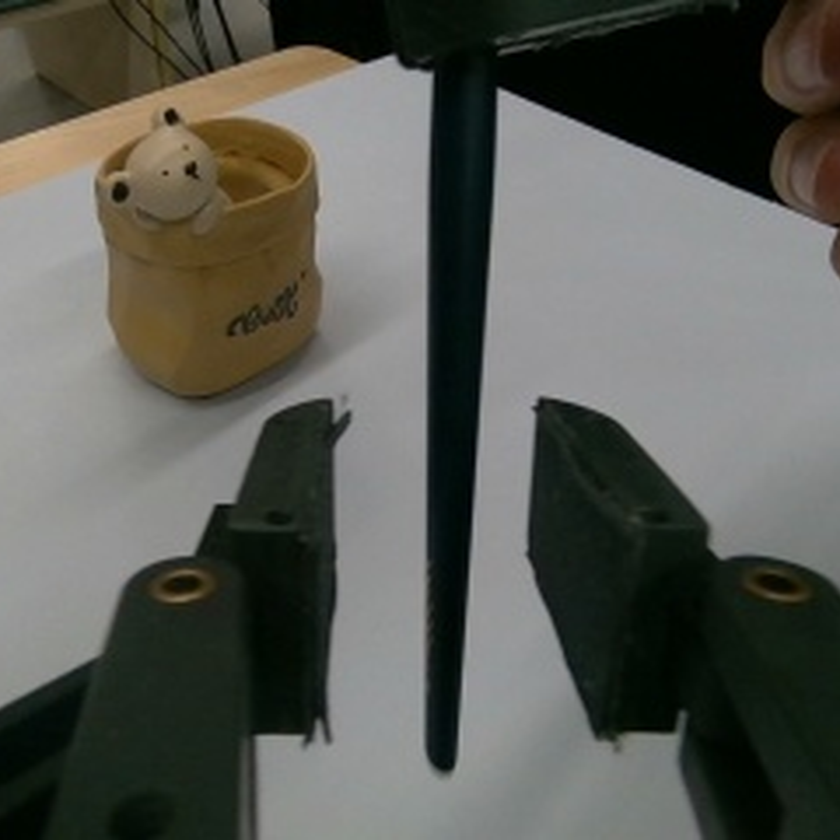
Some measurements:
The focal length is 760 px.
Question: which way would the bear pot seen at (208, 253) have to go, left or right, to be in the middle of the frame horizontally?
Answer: Right

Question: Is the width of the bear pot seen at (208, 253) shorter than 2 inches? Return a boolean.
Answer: False

